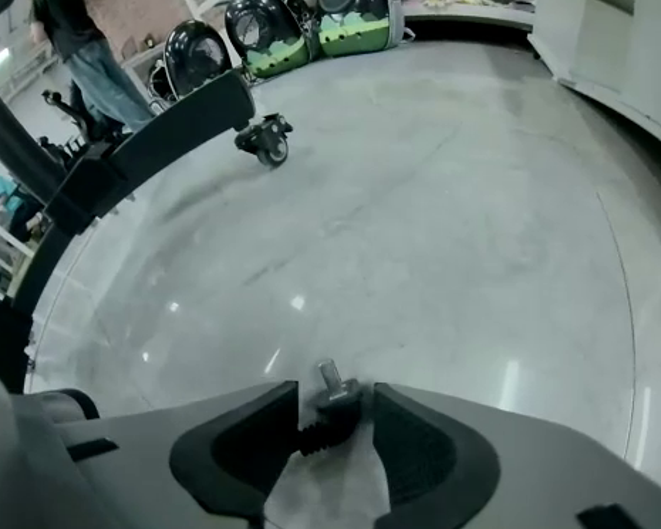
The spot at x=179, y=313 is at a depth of 17cm.
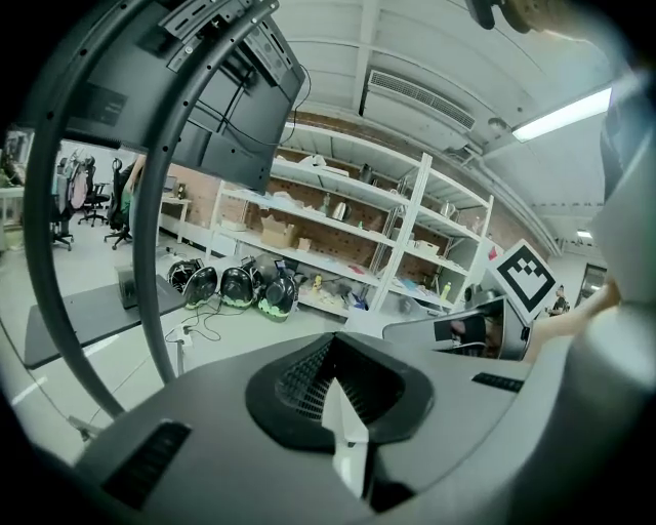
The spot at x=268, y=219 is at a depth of 147cm.
